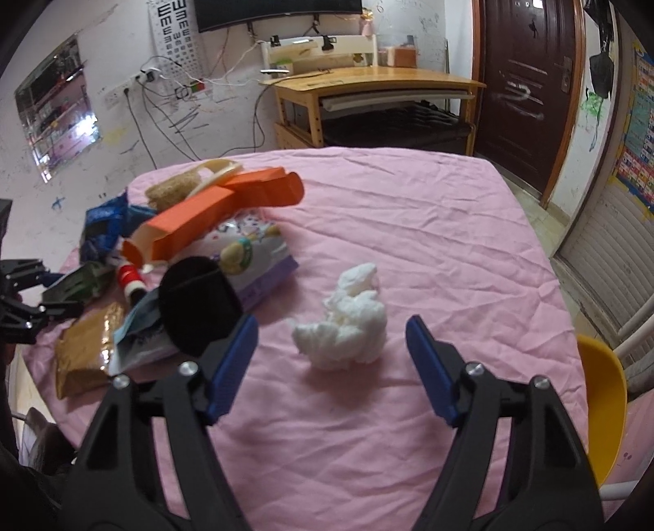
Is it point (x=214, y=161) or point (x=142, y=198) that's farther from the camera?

Point (x=142, y=198)

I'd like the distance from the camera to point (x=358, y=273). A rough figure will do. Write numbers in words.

Fourteen centimetres

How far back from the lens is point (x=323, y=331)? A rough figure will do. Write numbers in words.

Eleven centimetres

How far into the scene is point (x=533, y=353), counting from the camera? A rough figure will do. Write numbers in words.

Eleven centimetres

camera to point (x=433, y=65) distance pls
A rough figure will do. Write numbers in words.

One hundred forty-four centimetres

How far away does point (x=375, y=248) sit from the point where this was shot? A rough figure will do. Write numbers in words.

Seventeen centimetres

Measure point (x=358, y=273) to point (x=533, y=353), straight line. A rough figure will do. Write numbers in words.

Twelve centimetres

